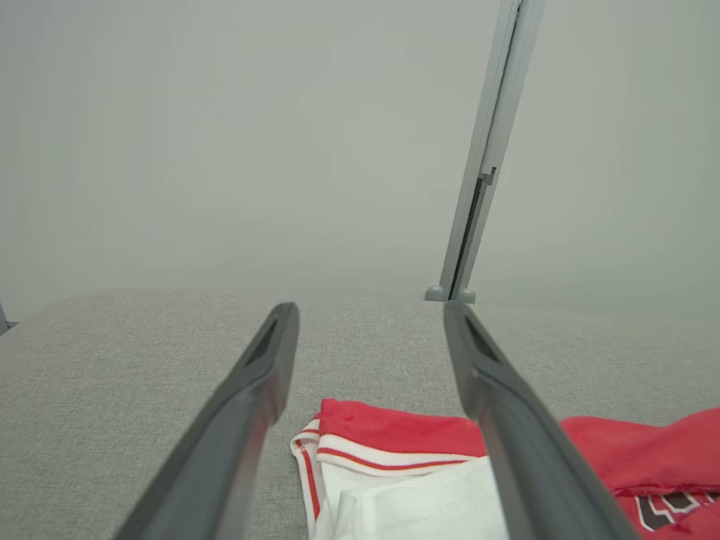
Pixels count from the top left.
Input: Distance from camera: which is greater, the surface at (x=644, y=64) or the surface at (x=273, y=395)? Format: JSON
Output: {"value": "surface at (x=644, y=64)"}
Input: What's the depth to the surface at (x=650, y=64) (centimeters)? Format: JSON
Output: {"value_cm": 63.6}
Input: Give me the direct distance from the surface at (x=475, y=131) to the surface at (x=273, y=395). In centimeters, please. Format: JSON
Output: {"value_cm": 71.7}
